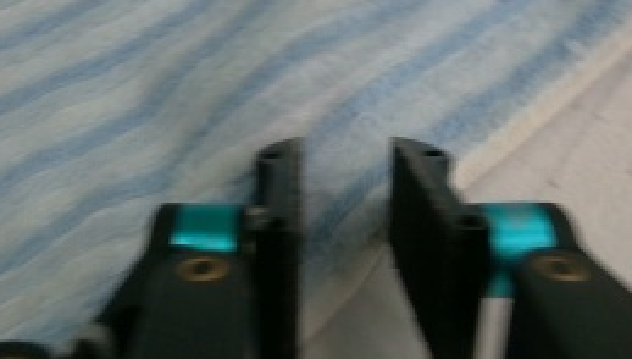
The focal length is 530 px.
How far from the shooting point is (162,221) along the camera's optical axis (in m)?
0.075

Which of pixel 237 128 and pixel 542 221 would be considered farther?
pixel 237 128

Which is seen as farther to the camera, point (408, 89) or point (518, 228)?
point (408, 89)

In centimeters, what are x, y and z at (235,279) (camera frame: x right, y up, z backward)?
(-1.0, -1.2, -6.5)

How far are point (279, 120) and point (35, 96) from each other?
0.049 meters

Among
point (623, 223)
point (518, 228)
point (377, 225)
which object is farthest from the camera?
point (623, 223)

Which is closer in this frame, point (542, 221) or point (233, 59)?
point (542, 221)

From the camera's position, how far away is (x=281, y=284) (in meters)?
0.073

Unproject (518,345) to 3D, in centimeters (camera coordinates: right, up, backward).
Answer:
(2.4, -2.0, -6.5)

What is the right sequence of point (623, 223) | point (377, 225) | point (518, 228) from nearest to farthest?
point (518, 228), point (377, 225), point (623, 223)

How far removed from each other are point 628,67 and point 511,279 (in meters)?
0.099

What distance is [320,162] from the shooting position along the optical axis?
0.099 meters

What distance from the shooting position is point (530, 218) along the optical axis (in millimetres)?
75

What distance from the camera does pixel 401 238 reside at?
89mm

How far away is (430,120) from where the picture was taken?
0.107m

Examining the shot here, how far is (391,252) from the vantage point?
3.70 inches

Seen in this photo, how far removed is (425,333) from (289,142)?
0.038 m

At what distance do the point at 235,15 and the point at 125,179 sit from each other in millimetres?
48

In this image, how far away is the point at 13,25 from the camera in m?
0.113

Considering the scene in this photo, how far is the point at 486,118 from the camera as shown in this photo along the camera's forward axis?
0.359ft

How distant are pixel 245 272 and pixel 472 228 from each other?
0.030m

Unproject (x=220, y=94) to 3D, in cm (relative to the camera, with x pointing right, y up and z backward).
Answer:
(-1.9, 1.7, -10.6)

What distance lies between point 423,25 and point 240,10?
0.042 meters
